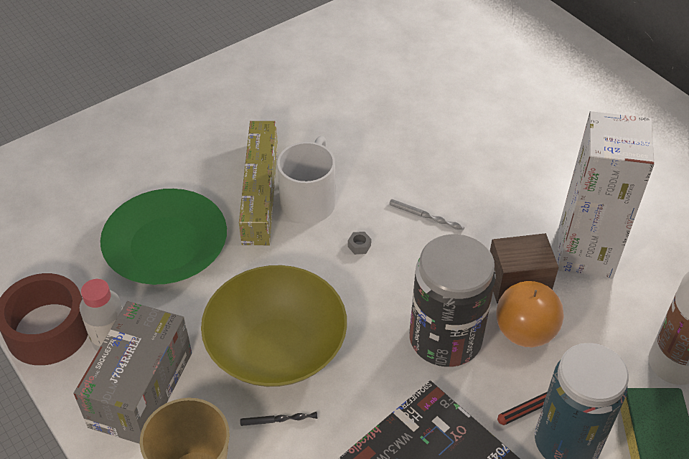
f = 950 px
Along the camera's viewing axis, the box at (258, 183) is 1.21 meters out.
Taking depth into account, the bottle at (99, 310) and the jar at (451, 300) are 0.38 meters apart.
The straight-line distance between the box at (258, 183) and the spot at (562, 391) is 0.48 meters.
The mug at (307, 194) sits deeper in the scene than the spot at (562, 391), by 0.26 meters.
